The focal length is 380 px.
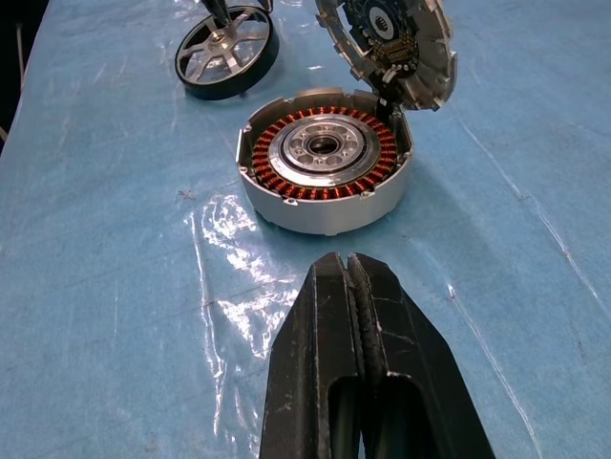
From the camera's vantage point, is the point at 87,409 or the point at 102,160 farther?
the point at 102,160

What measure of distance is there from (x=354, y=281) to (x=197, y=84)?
24.1 centimetres

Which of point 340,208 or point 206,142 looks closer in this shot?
point 340,208

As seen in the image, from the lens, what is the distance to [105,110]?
286 millimetres

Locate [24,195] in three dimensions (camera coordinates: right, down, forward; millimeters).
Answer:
(-174, -23, 235)

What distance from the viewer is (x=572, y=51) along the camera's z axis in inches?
11.08

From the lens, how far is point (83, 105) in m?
0.293

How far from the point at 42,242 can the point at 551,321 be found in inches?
10.11

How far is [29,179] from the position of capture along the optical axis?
9.62 inches

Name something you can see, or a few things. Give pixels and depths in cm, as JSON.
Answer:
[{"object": "housing", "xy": [326, 152], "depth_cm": 20.2}]

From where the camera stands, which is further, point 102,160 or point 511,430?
point 102,160

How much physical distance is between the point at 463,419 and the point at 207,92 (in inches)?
10.67

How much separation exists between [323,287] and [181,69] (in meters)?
0.271

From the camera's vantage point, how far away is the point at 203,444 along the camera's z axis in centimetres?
14.0

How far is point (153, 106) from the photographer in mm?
281

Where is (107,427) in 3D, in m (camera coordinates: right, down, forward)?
(-0.075, 0.076, 0.146)

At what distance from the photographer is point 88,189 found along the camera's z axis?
0.758 feet

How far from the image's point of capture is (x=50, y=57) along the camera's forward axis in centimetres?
35.3
